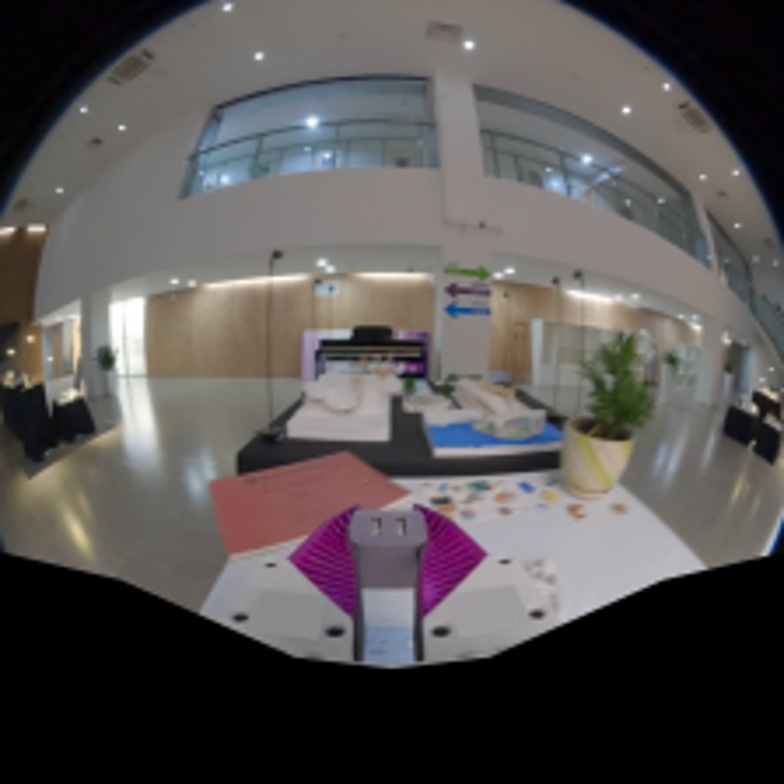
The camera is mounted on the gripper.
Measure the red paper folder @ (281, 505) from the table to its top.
2.0 cm.
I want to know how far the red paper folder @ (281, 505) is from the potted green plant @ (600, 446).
63.9 cm.
